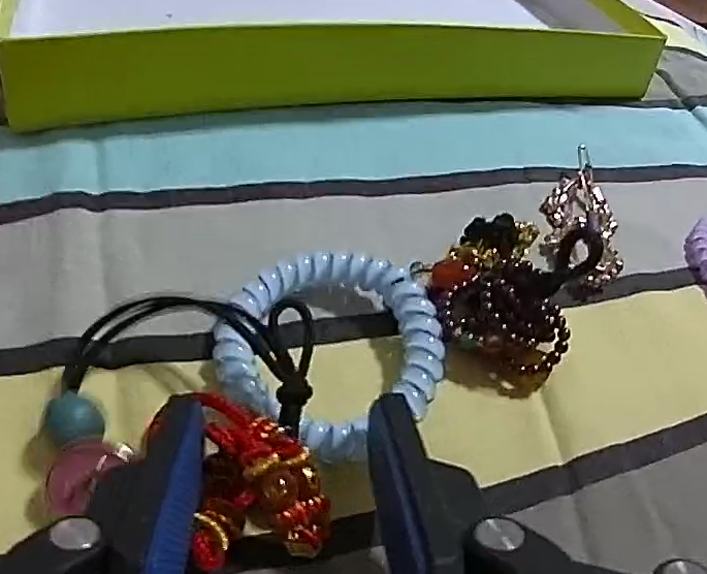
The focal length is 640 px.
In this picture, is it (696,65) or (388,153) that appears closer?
(388,153)

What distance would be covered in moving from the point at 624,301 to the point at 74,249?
6.20 inches

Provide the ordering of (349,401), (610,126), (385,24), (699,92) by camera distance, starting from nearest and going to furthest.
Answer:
(349,401) < (385,24) < (610,126) < (699,92)

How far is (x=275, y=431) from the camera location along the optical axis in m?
0.117

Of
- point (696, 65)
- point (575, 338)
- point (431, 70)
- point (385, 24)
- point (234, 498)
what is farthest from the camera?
point (696, 65)

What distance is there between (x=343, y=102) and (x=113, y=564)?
18.3 centimetres

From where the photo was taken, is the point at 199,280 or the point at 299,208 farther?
the point at 299,208

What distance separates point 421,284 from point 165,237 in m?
0.069

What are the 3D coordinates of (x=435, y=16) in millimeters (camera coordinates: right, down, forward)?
(42, -132, 290)

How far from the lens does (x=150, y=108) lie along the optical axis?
19.4 centimetres

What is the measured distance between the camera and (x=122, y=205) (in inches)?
6.65

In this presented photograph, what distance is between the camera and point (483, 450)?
13.8cm

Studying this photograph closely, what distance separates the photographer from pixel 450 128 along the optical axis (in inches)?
8.79

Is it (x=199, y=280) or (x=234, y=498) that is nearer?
(x=234, y=498)

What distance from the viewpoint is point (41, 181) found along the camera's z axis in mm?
170

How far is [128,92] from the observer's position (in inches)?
7.33

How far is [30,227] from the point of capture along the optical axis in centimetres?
15.7

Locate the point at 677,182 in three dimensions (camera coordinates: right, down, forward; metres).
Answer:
(0.132, -0.040, 0.230)

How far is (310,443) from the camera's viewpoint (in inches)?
4.98

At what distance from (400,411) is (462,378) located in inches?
1.81

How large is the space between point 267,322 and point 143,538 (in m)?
0.078

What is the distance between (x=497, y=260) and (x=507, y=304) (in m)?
0.023

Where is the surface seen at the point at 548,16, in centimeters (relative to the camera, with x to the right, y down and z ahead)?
(11.3, -14.9, 32.2)
